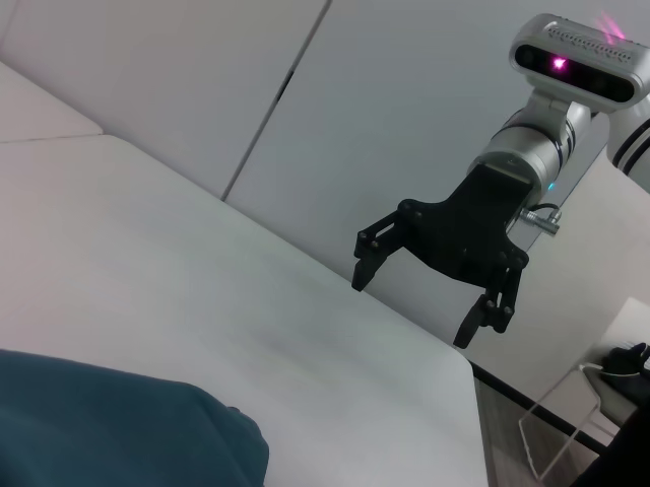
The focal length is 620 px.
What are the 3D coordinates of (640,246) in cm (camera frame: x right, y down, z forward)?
(122.7, -0.3, 238.2)

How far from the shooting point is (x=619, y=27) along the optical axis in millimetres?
699

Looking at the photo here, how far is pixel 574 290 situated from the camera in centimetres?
249.5

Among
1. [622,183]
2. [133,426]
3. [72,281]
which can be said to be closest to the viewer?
[133,426]

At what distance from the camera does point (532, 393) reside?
2679 millimetres

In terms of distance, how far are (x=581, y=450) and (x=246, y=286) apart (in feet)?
8.679

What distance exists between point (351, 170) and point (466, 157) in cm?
14.3

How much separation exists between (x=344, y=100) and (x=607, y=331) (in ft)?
6.940

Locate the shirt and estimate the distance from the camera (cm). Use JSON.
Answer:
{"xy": [103, 426], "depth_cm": 34.8}

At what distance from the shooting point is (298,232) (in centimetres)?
83.0

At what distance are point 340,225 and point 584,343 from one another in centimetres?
208.1

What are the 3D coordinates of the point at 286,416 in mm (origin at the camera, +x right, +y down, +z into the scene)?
(-24, 130, 474)

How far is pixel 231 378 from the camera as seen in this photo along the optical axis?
478 mm

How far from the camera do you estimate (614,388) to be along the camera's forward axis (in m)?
2.370

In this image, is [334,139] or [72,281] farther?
[334,139]

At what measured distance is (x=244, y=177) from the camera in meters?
0.828

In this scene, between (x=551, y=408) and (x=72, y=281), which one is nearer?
(x=72, y=281)

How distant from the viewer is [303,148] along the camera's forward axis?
800 mm
